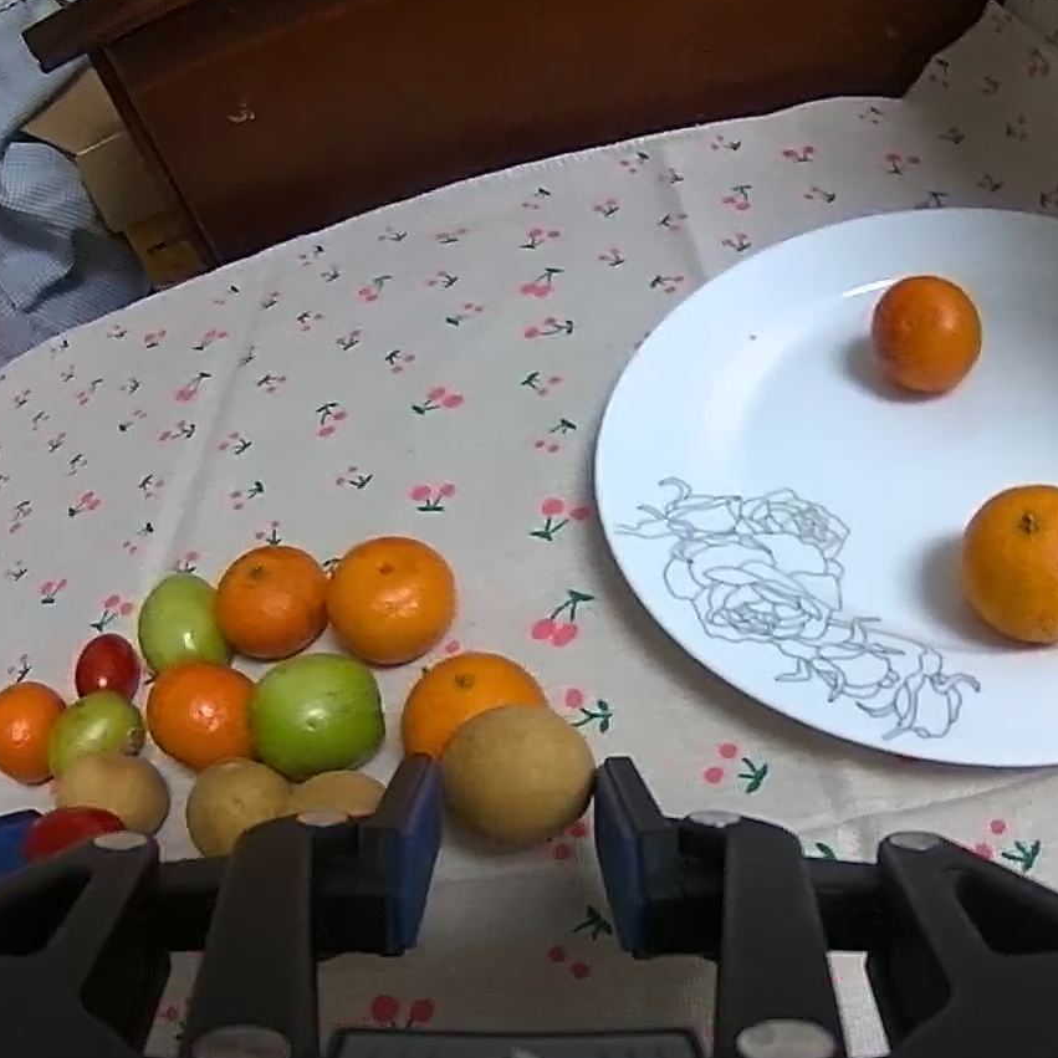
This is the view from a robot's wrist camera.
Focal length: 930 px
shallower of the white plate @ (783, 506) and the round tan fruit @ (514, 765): the round tan fruit
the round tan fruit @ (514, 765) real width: 2.3 centimeters
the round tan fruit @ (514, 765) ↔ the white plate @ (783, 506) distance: 11.6 centimeters
